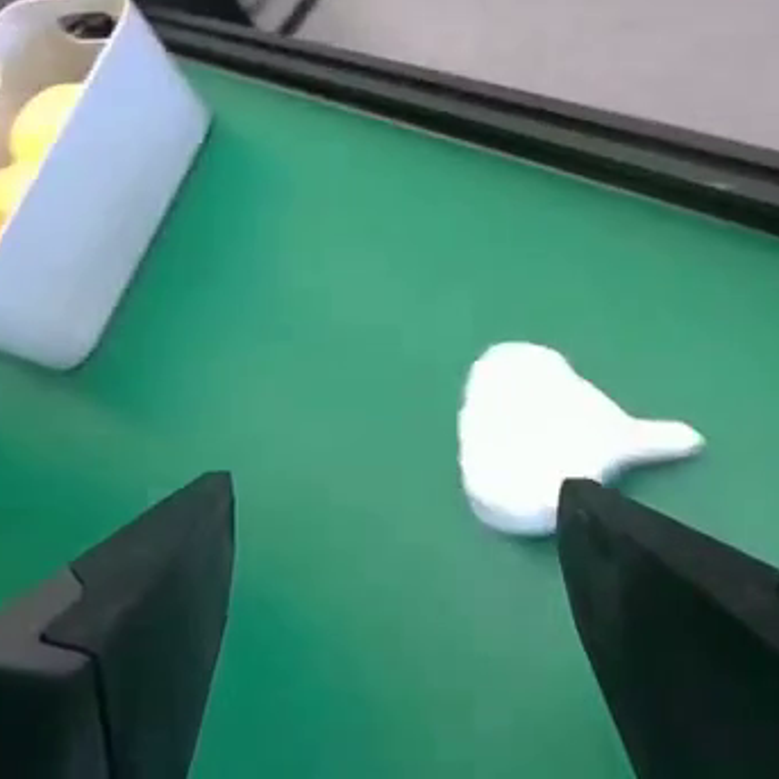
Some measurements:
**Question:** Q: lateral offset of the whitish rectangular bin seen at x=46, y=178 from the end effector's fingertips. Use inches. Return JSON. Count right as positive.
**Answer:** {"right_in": -5.7}

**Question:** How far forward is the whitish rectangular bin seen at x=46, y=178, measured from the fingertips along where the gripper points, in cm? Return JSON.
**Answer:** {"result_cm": 26.1}

